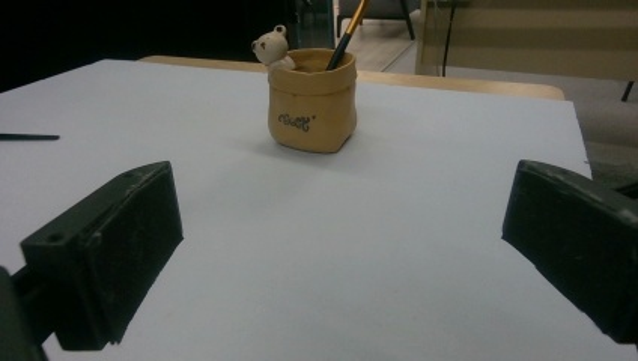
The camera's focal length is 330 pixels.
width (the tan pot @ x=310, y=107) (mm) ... 75
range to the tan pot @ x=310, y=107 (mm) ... 275
